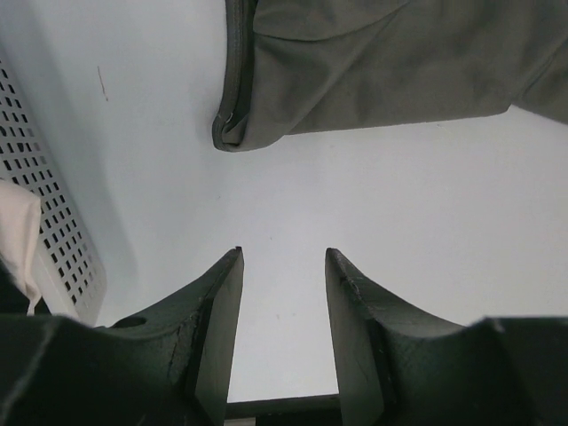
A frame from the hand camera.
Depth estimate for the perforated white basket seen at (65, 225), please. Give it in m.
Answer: Somewhere near 0.258 meters.
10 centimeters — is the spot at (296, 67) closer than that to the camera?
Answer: No
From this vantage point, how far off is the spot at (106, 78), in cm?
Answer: Depth: 26.5 centimeters.
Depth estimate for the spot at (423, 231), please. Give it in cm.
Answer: It's roughly 30.1 centimeters from the lens.
